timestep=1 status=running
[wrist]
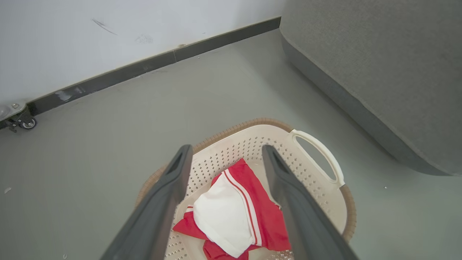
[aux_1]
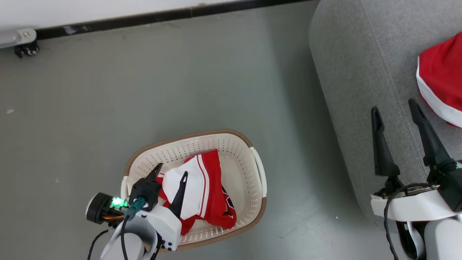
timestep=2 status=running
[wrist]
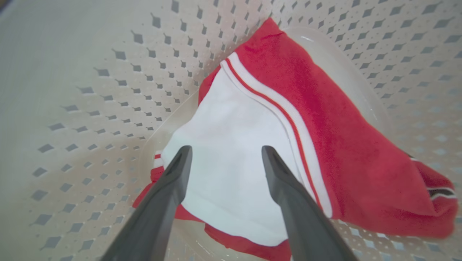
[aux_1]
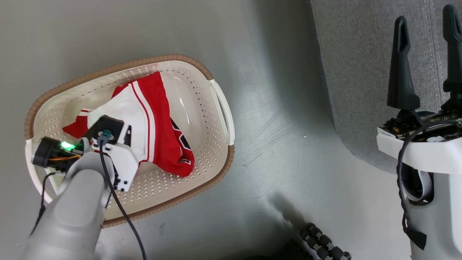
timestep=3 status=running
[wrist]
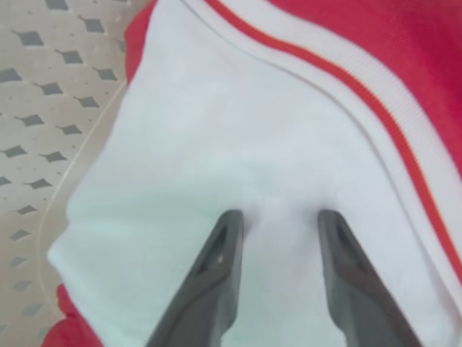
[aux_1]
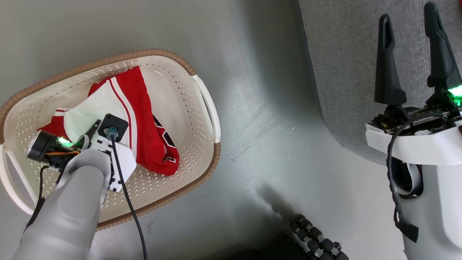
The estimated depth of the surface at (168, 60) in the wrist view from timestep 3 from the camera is 134 mm.
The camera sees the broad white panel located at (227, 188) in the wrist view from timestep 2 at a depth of 136 mm.
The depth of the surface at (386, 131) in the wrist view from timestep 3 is 112 mm.
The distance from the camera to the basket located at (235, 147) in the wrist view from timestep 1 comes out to 361 mm.
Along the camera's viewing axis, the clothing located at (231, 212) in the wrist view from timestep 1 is 344 mm out.
